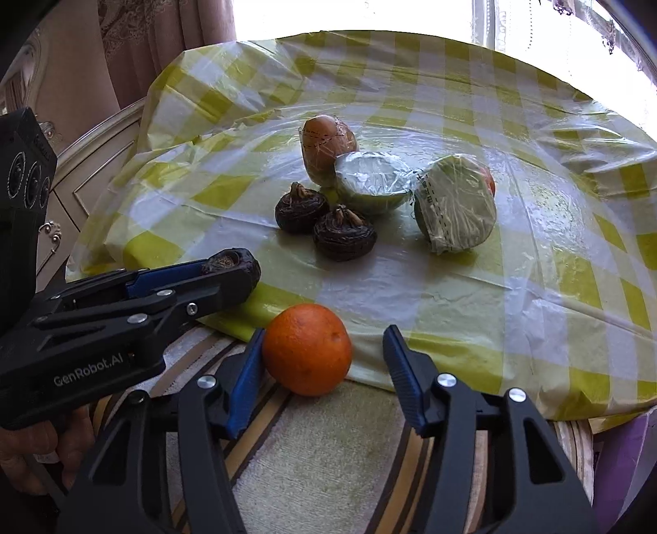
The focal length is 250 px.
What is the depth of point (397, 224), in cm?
17.9
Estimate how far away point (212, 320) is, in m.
0.140
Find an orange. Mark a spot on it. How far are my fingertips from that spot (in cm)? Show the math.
Where the fingertips would meet: pixel (329, 340), depth: about 12.9 cm
Orange: pixel (307, 349), depth: about 9.6 cm
Forward = object depth - fingertip depth = 9.6 - 12.9 = -3.3 cm
Right of the fingertips: about -0.9 cm
Down from the fingertips: about -0.5 cm
Straight-line distance = sqrt(forward^2 + right^2 + down^2) = sqrt((-3.3)^2 + (-0.9)^2 + (-0.5)^2) = 3.5 cm
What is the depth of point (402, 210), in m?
0.188
